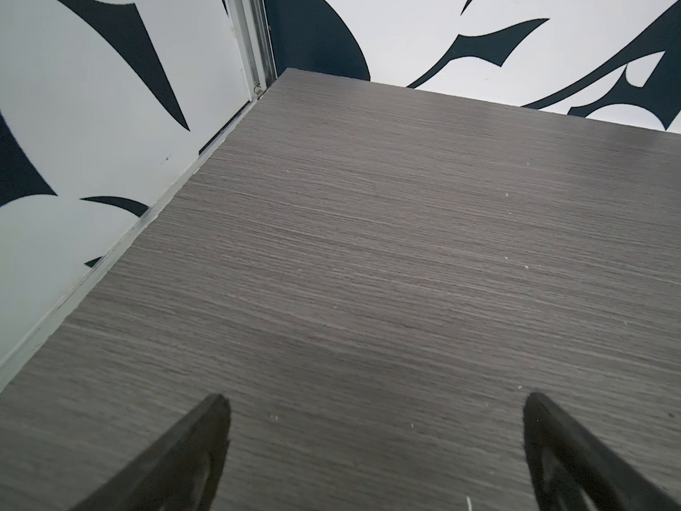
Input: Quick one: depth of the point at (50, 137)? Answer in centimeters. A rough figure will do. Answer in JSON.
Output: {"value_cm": 22}
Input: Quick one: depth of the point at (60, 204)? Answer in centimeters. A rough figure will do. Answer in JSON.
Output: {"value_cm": 24}
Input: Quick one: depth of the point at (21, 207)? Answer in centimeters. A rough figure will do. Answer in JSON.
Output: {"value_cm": 22}
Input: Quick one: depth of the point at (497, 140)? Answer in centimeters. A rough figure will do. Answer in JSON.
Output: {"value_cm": 32}
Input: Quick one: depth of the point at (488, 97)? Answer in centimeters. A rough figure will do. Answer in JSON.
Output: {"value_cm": 38}
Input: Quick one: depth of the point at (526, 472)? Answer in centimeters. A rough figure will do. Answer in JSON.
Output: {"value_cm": 14}
